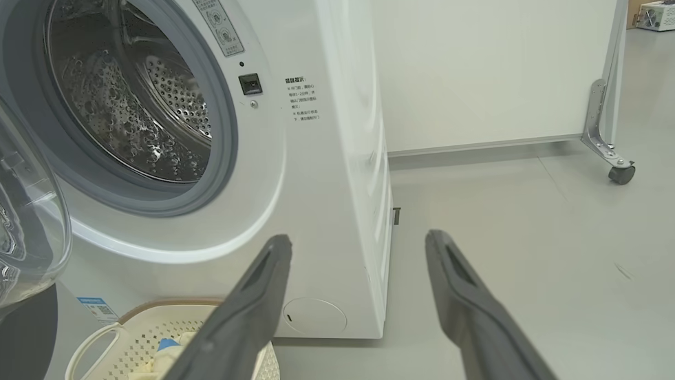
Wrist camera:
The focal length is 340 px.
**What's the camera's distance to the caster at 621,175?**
87.6 cm.

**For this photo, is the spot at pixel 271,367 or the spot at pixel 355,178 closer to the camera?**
The spot at pixel 355,178.

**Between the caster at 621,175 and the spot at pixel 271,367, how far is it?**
100.8 cm.

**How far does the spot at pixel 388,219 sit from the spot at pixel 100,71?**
69.4 cm.

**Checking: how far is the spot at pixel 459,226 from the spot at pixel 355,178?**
52.7 cm.

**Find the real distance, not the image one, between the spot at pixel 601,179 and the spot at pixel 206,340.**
116.5 cm.

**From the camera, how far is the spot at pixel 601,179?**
92.7 cm.

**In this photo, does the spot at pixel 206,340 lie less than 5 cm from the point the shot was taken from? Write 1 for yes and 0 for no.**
0

